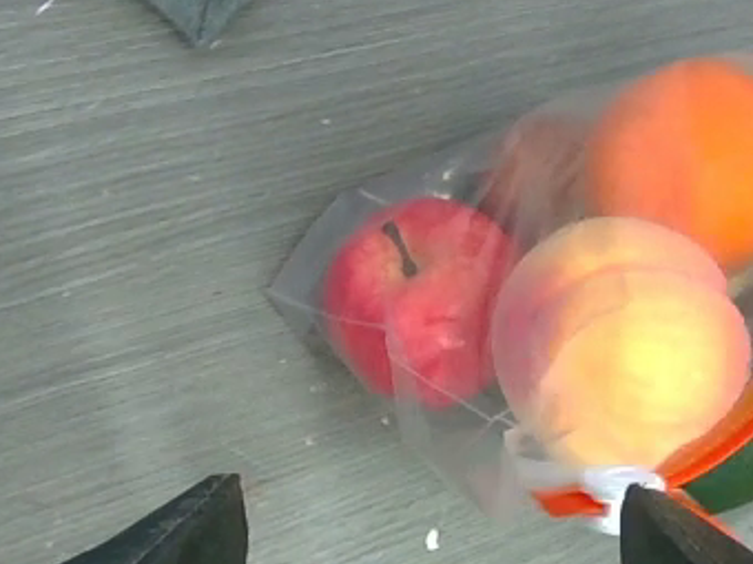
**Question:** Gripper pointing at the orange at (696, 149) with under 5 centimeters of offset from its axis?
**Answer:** no

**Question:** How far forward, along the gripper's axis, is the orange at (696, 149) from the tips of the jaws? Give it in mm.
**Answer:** 164 millimeters

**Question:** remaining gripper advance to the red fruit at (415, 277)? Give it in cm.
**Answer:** 14.4 centimeters

